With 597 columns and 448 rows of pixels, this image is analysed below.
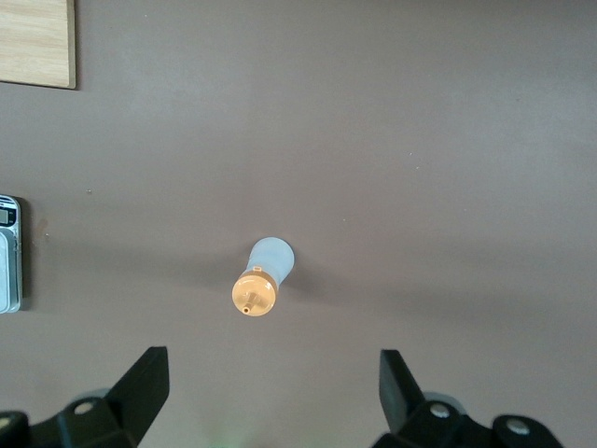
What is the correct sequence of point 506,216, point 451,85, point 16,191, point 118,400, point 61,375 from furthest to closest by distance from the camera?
point 61,375
point 16,191
point 506,216
point 451,85
point 118,400

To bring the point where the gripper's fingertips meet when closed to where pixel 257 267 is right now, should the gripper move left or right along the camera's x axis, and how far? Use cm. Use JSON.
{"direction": "left", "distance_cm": 4.3}

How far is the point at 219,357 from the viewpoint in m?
0.633

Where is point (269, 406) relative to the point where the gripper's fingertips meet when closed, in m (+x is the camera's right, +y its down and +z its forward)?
(-0.047, 0.267, 0.484)

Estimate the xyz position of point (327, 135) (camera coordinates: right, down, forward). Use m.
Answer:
(0.040, -0.134, 0.541)

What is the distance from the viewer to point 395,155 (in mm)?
540

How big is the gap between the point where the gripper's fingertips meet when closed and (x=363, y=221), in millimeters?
420

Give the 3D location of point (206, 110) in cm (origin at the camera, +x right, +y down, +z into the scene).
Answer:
(-14.2, -17.4, 54.4)

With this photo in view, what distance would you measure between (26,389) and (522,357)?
89.3 centimetres

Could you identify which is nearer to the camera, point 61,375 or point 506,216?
point 506,216

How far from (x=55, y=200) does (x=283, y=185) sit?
0.379 meters

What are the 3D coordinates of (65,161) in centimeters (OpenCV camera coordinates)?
(-37.8, -10.4, 57.5)

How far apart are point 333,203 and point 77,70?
17.26 inches

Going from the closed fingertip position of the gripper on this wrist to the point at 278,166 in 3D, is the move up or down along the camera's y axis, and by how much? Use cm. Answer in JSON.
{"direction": "up", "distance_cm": 15.0}

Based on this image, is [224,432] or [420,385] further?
[224,432]

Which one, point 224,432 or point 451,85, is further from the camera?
point 224,432

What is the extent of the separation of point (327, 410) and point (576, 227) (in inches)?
19.89

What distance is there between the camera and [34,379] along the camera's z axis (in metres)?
0.667

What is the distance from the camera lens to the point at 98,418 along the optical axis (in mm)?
103

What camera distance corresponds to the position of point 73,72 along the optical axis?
0.535m

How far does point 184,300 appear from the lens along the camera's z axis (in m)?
0.613

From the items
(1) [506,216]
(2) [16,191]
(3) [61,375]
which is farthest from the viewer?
(3) [61,375]

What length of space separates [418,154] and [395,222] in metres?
0.108

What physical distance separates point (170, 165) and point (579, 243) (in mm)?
646

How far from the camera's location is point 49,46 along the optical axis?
1.715ft

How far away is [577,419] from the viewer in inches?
24.11

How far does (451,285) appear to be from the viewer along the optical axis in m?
0.577
